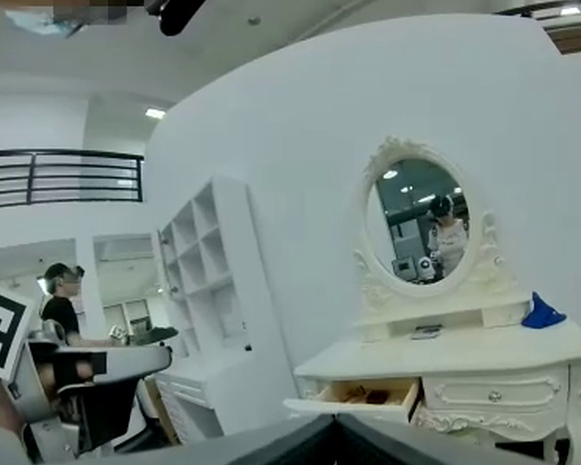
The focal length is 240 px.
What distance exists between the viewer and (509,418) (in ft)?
1.029

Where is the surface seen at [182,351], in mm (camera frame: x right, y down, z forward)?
(-1056, 1052, 1984)

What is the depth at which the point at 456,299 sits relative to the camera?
0.773 metres

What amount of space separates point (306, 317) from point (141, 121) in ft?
14.429

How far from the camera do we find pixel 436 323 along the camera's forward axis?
81.1cm

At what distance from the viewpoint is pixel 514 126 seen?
69.4cm

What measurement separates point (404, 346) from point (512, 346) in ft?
1.236

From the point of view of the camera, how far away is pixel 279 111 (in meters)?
1.564

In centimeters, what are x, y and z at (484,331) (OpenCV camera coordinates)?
(66.0, 30.6, 59.1)

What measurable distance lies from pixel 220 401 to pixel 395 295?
41.31 inches

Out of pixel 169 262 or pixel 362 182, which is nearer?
pixel 362 182

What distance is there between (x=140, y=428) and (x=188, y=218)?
2041 mm

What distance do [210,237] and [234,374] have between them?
911 millimetres

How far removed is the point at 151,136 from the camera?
11.474ft

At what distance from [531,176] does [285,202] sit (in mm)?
1240

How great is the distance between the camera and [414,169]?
3.184 feet

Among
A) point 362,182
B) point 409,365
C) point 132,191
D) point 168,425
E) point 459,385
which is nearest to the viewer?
point 459,385

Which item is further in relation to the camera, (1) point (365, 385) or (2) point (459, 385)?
(1) point (365, 385)

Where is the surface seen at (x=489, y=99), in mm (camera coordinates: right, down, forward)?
(773, -612, 762)

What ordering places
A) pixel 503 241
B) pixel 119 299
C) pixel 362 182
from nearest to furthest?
pixel 503 241, pixel 362 182, pixel 119 299

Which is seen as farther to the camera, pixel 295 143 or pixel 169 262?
pixel 169 262

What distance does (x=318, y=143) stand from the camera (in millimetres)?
1332

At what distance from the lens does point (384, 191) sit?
1.061 metres
